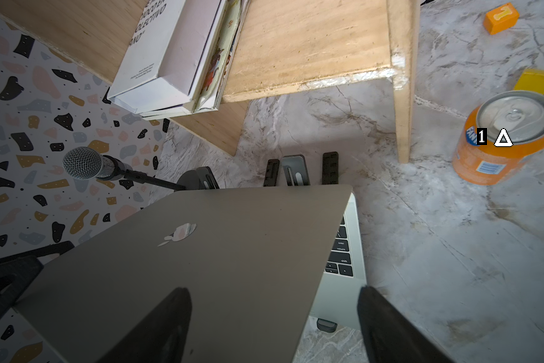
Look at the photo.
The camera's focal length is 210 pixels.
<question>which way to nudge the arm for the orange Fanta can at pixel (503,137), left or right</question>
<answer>right</answer>
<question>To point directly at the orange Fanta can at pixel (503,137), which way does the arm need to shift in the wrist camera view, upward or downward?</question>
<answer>up</answer>
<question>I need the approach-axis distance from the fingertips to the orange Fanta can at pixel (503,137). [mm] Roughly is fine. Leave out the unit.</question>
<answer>139</answer>
